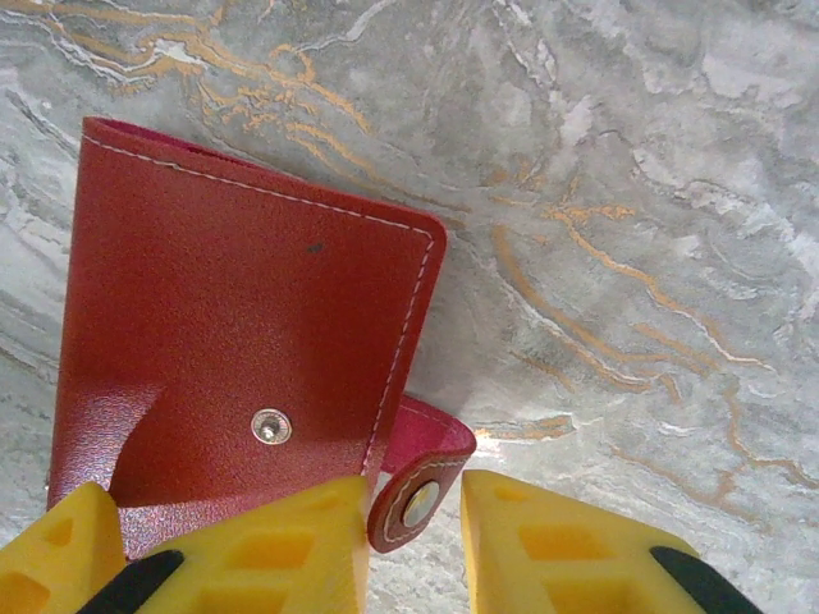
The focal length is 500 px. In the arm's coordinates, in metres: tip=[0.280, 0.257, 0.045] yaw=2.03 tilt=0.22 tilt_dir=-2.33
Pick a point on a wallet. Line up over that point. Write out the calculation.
Wallet: at (248, 301)
Going straight down, the gripper lands at: (418, 484)
Gap right in the picture ≈ -0.035 m
Gap up in the picture ≈ 0.034 m
Picture right, in the arm's axes = (cos(yaw), sin(yaw)) = (cos(2.03), sin(2.03)) = (-0.443, 0.896)
Picture up, in the arm's axes = (-sin(yaw), cos(yaw)) = (-0.896, -0.443)
Move = gap right × picture right + gap up × picture up = -0.035 × (-0.443, 0.896) + 0.034 × (-0.896, -0.443) = (-0.015, -0.046) m
New position = tip + move = (0.280, 0.257) + (-0.015, -0.046) = (0.265, 0.211) m
Distance to move = √((-0.015)² + (-0.046)²) = 0.048 m
Lined up before the move (within 0.02 m)? 0.048 ≥ 0.02, so no
